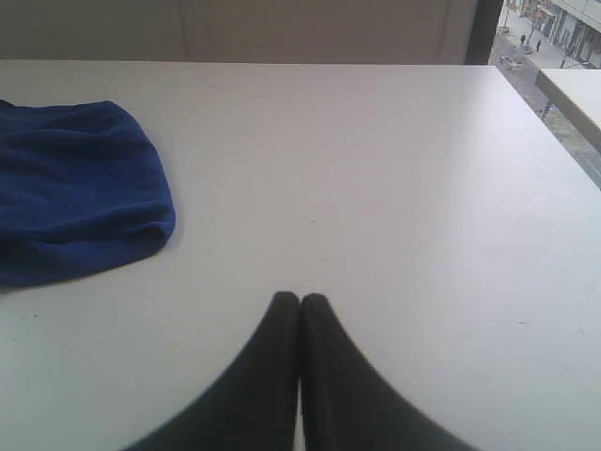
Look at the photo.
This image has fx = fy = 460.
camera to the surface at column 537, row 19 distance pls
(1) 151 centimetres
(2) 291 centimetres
(2)
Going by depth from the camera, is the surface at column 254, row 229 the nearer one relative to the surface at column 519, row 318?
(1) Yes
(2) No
(2)
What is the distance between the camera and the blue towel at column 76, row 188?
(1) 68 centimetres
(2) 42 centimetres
(2)
